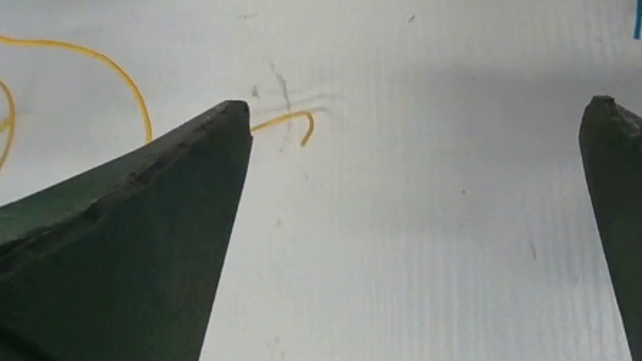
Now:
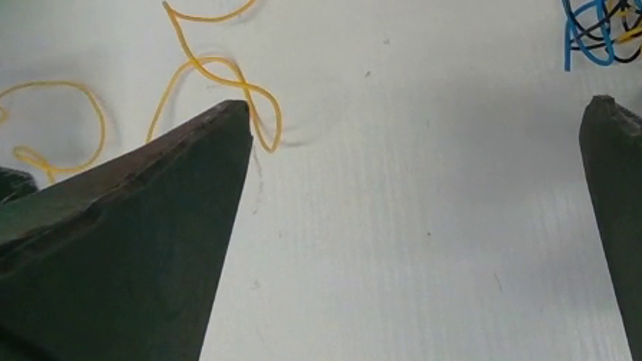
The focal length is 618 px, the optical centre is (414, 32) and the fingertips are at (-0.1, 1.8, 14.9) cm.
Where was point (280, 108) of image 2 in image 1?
[312, 49]
